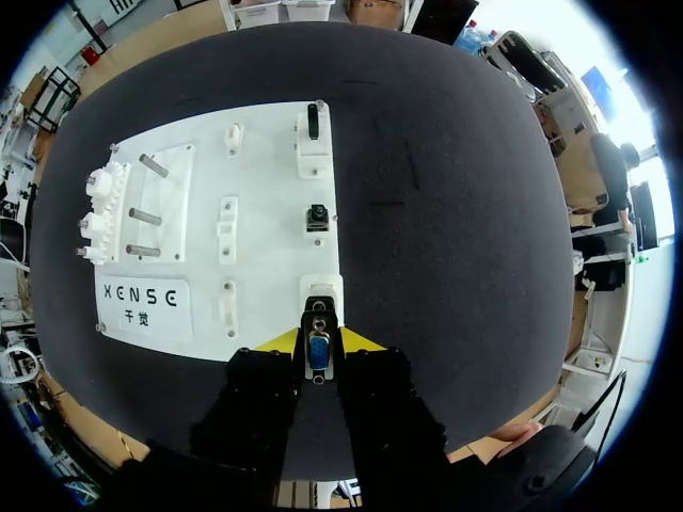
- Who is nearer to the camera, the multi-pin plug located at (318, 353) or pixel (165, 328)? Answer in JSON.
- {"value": "multi-pin plug located at (318, 353)"}
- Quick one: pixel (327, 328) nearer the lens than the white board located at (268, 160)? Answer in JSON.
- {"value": true}
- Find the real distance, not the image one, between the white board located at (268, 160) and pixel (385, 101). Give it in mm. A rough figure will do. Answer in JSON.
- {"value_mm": 153}
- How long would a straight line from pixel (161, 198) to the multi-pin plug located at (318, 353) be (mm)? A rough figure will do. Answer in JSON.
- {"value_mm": 201}
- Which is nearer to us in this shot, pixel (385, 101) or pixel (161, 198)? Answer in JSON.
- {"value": "pixel (161, 198)"}
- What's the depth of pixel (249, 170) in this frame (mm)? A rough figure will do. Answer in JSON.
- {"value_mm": 188}
